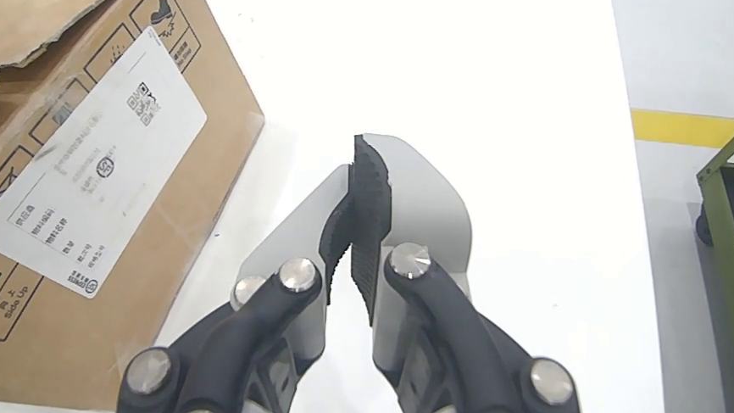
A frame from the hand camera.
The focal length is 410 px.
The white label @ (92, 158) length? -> 127 millimeters.
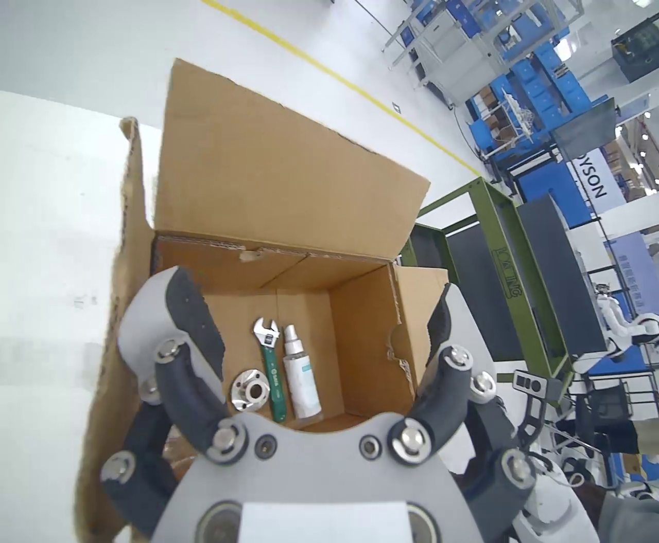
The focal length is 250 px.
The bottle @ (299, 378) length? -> 133 millimeters.
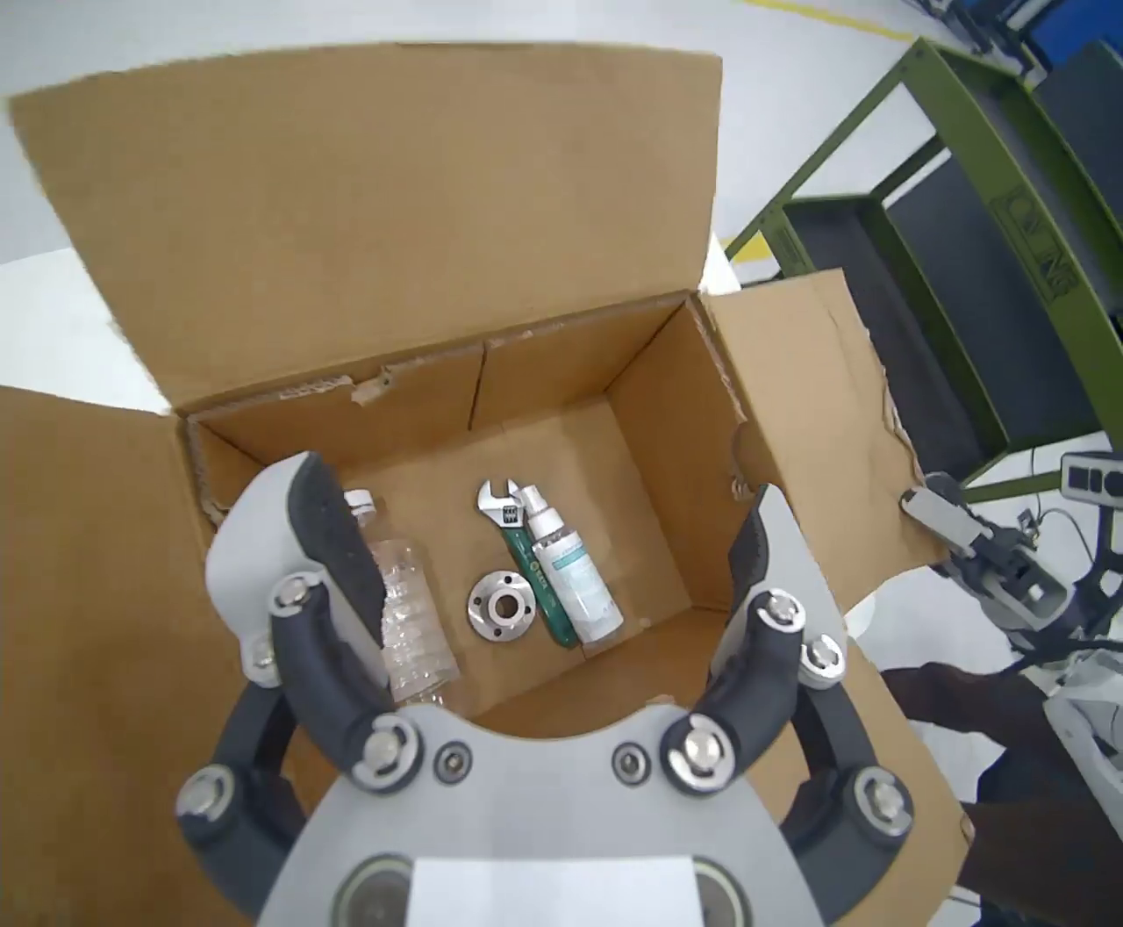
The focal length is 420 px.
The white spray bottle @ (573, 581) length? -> 135 millimeters.
